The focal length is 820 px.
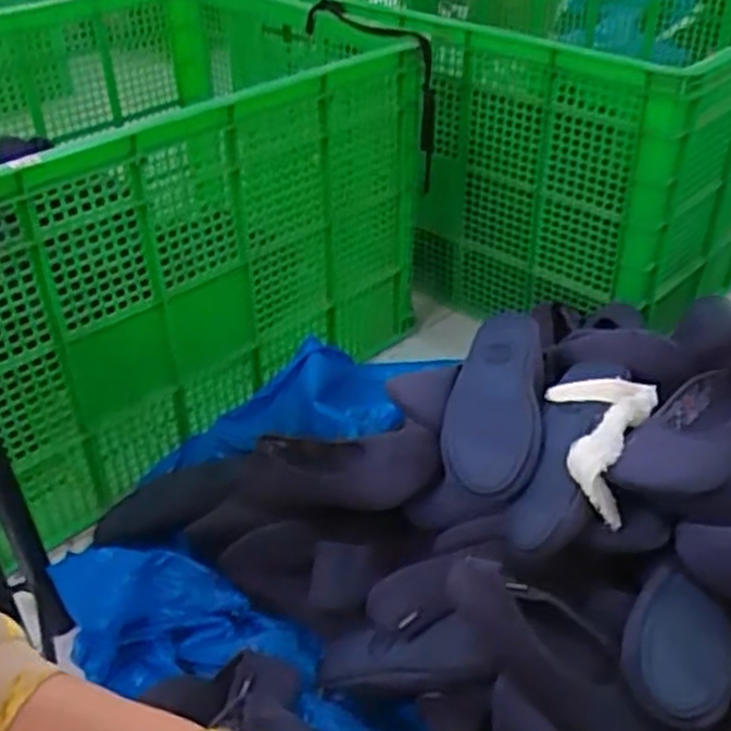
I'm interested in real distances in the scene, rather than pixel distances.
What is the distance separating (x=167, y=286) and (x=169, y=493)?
0.309 metres

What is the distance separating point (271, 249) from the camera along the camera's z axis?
1199 millimetres

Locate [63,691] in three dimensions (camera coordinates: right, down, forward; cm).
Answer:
(-10.8, 11.6, 30.1)

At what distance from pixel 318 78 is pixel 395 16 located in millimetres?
287

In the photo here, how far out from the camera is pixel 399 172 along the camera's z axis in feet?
4.406

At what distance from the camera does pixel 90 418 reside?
1.095 metres

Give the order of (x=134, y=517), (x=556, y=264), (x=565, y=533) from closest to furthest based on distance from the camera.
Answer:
(x=565, y=533) → (x=134, y=517) → (x=556, y=264)

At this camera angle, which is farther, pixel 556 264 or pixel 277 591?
pixel 556 264

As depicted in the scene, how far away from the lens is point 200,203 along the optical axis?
1070mm

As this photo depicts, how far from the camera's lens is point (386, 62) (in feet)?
3.914

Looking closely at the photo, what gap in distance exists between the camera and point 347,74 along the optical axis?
3.736 feet

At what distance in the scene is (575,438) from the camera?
2.762ft

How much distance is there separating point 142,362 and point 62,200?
270mm

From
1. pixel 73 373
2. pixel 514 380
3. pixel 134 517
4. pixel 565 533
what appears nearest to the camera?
pixel 565 533

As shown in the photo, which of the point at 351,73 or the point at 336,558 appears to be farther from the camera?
the point at 351,73

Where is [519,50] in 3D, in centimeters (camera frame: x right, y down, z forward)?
(23.2, -47.5, 121.4)

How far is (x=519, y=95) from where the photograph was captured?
127.7cm

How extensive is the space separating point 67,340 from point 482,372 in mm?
517

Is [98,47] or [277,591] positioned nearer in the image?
[277,591]

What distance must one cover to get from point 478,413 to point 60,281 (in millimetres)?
521

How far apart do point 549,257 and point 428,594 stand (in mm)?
711

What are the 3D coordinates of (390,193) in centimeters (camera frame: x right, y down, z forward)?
(4.2, -28.7, 135.9)

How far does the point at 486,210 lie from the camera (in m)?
1.444
